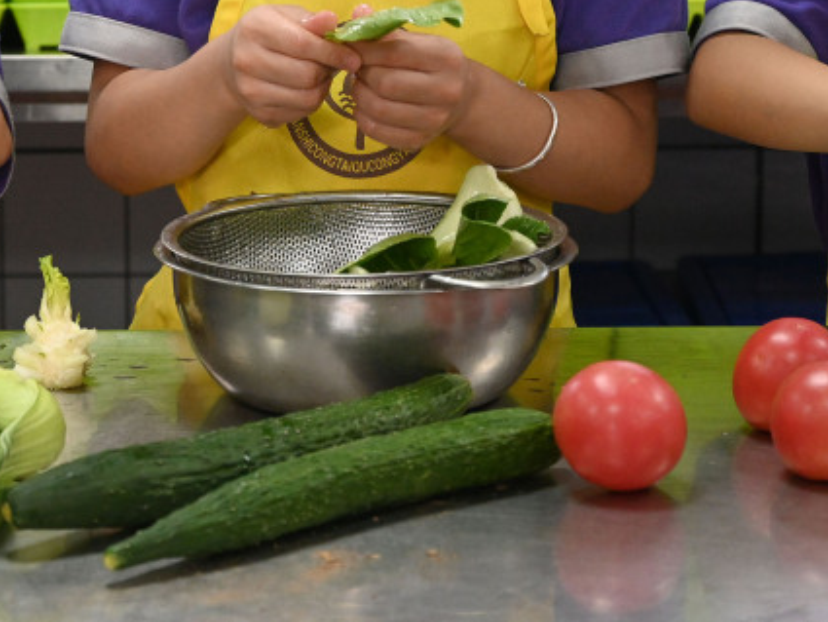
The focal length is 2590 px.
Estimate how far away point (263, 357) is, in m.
1.52
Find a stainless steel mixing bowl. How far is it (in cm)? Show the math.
Position in the image: (341, 316)
Edges: (174, 285), (550, 316)
Size in pixels = sqrt((550 - 174)**2 + (316 - 285)**2) = 377 px
Actual size ~ 22.1 cm
Distance = focal length * actual size / size in pixels = 2590 * 22.1 / 377 = 151.8 cm
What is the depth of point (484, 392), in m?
1.53
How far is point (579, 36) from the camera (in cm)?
193.5
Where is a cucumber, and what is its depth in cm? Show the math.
Position in the image: (215, 459)
Edges: (10, 515), (470, 387)
Size in pixels = sqrt((470 - 10)**2 + (515 - 387)**2) = 477 px
Actual size ~ 26.0 cm
Distance = focal length * actual size / size in pixels = 2590 * 26.0 / 477 = 141.2 cm
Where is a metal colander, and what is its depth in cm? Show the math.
Position in the image: (330, 240)
Edges: (158, 236), (562, 248)
Size in pixels = sqrt((562 - 158)**2 + (248 - 236)**2) = 404 px
Actual size ~ 26.0 cm
Distance = focal length * actual size / size in pixels = 2590 * 26.0 / 404 = 166.7 cm
